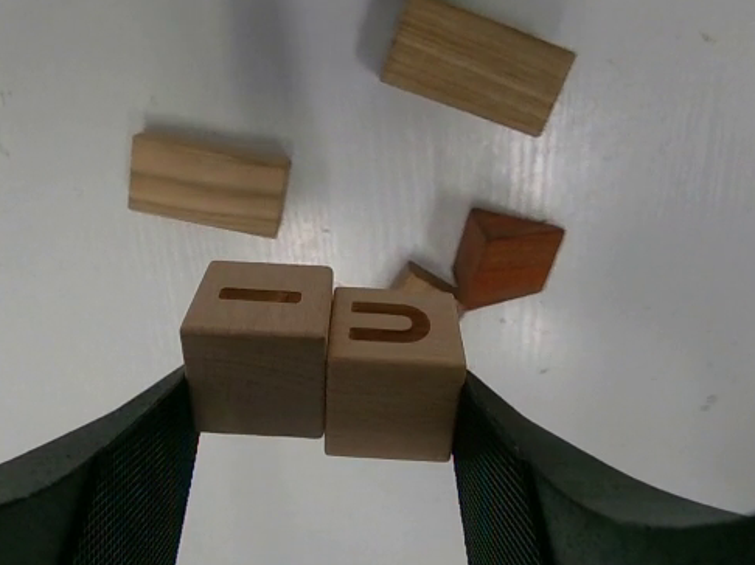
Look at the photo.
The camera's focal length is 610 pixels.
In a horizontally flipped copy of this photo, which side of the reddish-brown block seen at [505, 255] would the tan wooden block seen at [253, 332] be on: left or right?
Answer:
Right
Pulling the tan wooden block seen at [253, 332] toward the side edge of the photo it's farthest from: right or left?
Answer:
Right
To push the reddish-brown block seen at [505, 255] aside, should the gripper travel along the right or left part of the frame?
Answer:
Right
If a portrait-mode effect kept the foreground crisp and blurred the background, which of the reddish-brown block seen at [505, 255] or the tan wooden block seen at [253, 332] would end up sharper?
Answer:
The tan wooden block
